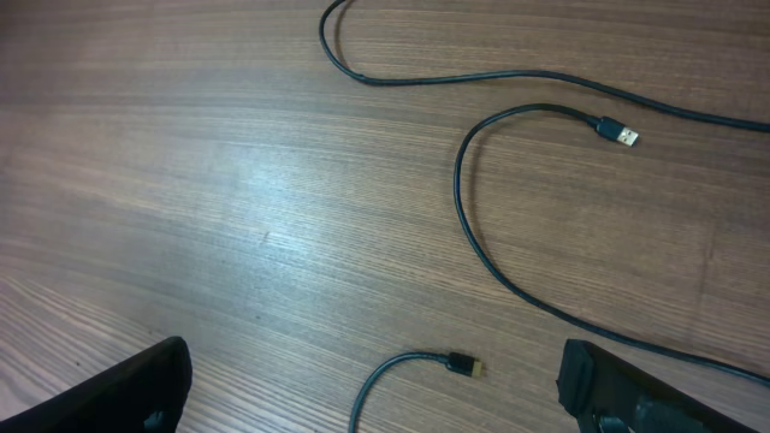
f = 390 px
The arm's lateral step to align the jaws with the black connector seen at (x=610, y=128) is 19 cm to the right.
The black connector seen at (x=610, y=128) sits 33 cm from the camera.
